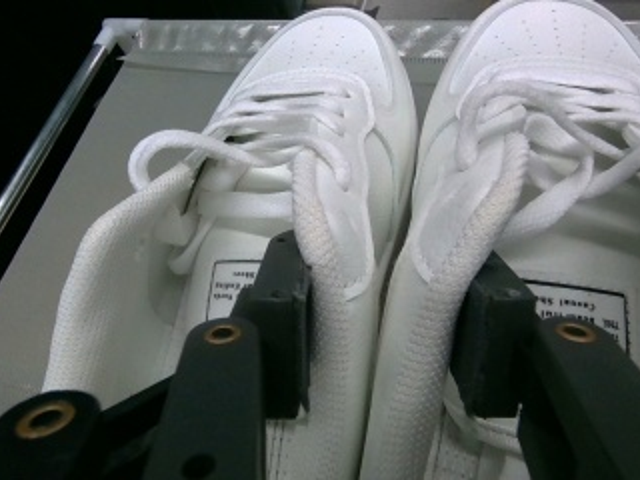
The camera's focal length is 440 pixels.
Find the distance between pixel (417, 403) and the camera.

84 millimeters from the camera.

the depth at pixel (175, 119)?

Its depth is about 278 millimeters.

Pixel (89, 71) vs pixel (207, 179): how much deeper into the scene is the first?

I'd say 163 millimeters.

How far from the camera would you say pixel (215, 97) is?

The camera is 280 millimeters from pixel (215, 97).

Length of the straight line joining pixel (215, 97) and pixel (89, 71)?

Close to 95 millimeters.

